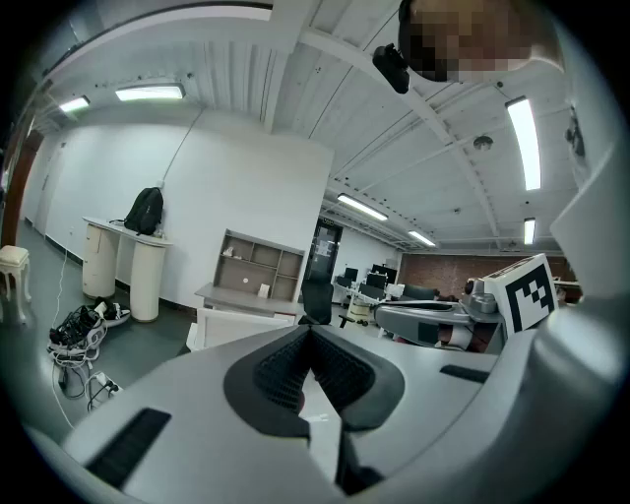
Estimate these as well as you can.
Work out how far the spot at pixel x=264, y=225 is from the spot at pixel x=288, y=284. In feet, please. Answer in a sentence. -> My estimate is 2.4 feet.
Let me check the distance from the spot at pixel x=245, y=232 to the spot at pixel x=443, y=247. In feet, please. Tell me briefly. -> ~19.6 feet
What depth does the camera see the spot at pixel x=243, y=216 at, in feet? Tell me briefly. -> About 5.0 feet.
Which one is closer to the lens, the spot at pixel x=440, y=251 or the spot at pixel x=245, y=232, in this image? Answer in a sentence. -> The spot at pixel x=245, y=232 is the nearer one.
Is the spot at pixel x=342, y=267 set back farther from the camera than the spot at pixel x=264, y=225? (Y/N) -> Y
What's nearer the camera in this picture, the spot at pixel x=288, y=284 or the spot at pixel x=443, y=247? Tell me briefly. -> Closer: the spot at pixel x=288, y=284
